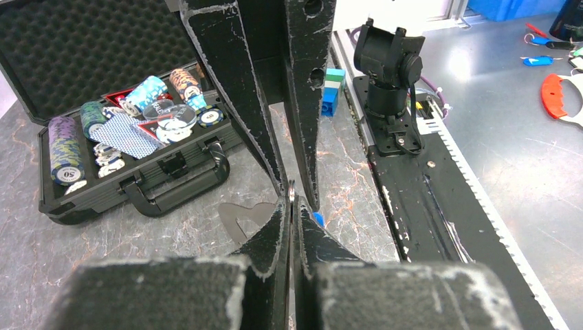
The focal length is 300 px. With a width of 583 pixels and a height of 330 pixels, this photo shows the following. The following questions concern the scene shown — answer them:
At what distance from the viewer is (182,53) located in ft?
1.883

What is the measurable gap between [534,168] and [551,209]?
2.57 inches

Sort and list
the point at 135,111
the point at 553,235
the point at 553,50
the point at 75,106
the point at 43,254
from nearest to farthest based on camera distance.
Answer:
the point at 553,235 < the point at 43,254 < the point at 135,111 < the point at 75,106 < the point at 553,50

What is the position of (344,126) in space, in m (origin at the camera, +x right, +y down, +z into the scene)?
(0.081, -0.065, 0.495)

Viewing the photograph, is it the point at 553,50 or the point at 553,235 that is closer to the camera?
the point at 553,235

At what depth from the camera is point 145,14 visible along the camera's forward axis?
0.557m

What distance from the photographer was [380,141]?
1.482 ft

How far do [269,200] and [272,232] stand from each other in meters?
0.318

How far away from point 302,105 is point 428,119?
1.325ft

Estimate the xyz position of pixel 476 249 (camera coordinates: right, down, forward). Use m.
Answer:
(0.207, 0.096, 0.339)

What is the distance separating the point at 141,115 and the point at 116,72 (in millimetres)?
140

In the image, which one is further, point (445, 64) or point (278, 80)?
point (445, 64)

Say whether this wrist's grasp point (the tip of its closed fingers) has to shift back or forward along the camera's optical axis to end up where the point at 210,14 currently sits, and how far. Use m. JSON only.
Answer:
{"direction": "back", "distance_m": 0.040}

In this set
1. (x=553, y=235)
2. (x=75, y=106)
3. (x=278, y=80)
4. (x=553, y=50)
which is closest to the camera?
(x=278, y=80)

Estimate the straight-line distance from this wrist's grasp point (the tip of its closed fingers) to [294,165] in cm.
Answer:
30.3

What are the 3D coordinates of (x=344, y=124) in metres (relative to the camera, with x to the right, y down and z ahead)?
(0.082, -0.070, 0.500)

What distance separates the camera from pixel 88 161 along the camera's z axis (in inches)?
16.63

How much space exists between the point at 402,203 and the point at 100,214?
0.423 meters

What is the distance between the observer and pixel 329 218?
388 mm

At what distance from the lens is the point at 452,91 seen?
52.2cm

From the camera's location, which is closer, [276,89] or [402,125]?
[276,89]

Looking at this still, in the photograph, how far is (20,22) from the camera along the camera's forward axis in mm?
499

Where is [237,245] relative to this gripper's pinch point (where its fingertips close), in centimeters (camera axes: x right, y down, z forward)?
(-7.2, 8.1, 22.5)

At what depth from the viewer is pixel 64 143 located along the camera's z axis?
429 millimetres

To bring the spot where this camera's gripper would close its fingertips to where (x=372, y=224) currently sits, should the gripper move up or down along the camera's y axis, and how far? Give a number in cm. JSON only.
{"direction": "down", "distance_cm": 5.5}

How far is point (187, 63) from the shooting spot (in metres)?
0.574

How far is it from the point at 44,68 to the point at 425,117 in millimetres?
657
